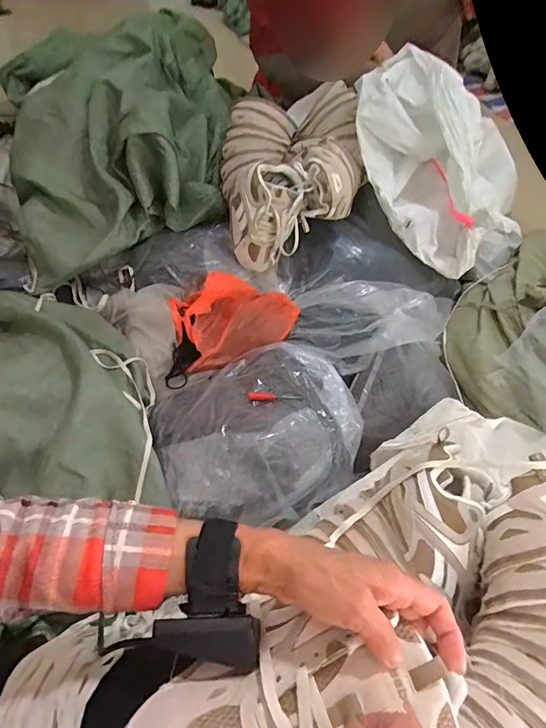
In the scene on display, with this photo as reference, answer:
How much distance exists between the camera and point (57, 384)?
72.0 centimetres

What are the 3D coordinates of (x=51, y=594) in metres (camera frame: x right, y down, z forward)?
(-0.140, 0.146, 0.269)

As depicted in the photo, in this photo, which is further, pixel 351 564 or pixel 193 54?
pixel 193 54

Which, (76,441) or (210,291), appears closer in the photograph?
(76,441)

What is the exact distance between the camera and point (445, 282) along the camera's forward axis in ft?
3.474

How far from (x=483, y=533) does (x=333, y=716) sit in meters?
0.279

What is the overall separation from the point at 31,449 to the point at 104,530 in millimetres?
479

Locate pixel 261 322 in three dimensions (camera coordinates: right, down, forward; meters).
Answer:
(-0.025, -0.088, 0.902)

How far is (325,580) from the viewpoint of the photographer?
26.9cm

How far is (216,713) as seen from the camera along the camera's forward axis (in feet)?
0.860

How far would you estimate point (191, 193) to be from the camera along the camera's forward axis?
3.451 feet

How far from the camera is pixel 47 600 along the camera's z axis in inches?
10.70

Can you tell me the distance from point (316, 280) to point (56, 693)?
83.8 centimetres

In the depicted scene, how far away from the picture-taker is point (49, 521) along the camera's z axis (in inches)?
10.79

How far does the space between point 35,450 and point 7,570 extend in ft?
1.537

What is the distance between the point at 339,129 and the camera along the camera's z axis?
1037 millimetres

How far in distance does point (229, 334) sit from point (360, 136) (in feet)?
1.875

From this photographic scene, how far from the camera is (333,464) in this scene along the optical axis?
2.341 feet

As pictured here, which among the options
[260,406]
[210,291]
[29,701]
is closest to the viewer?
[29,701]

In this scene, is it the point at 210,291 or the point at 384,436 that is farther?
the point at 210,291

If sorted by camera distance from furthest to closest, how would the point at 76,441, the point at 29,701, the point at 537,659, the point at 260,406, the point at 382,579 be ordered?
the point at 260,406, the point at 76,441, the point at 537,659, the point at 29,701, the point at 382,579

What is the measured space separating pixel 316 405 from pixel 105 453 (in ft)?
1.182

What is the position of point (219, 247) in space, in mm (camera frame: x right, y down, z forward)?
(-131, -285, 1037)
